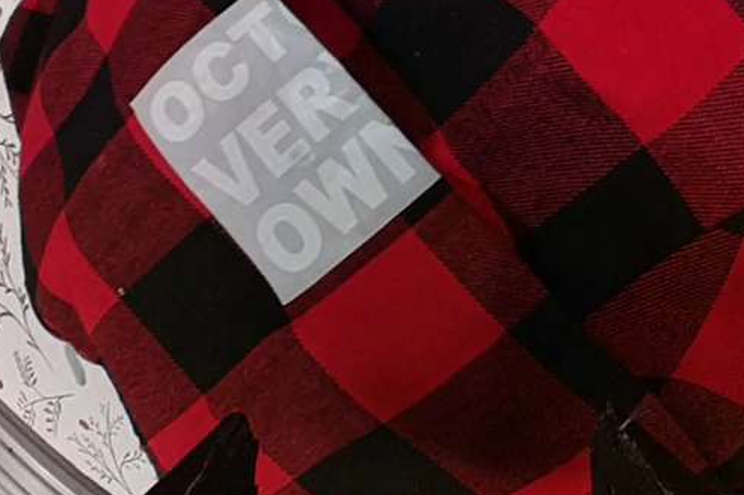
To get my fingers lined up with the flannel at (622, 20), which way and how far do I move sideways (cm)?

Best guess: 4.3 centimeters right.

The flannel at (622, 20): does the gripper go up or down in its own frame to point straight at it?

In the gripper's frame, pointing straight at the flannel at (622, 20) requires the gripper to move up.

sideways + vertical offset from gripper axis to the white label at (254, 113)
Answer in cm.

It's 4.2 centimeters left and 4.8 centimeters up in the gripper's frame.

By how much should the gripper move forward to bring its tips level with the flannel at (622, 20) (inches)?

I'd say 1.7 inches.

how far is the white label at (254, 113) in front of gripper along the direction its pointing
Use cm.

About 5.8 centimeters, forward only.

